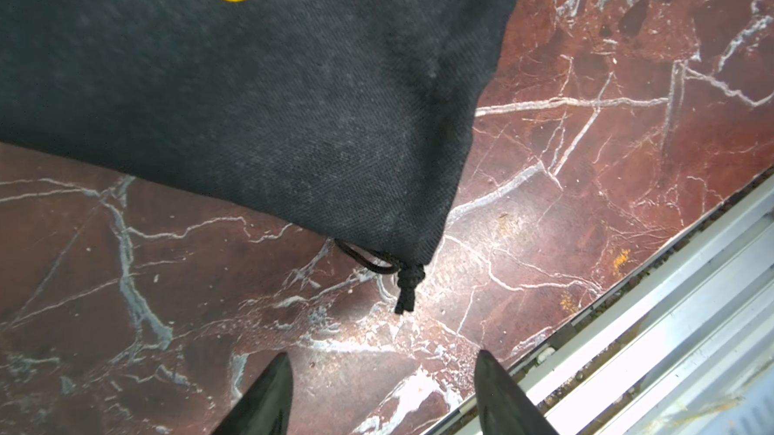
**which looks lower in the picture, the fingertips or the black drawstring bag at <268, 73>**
the fingertips

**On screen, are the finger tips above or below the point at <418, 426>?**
above

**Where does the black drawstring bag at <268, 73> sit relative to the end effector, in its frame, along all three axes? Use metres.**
left: 0.048 metres, then up: 0.076 metres, then forward: 0.068 metres

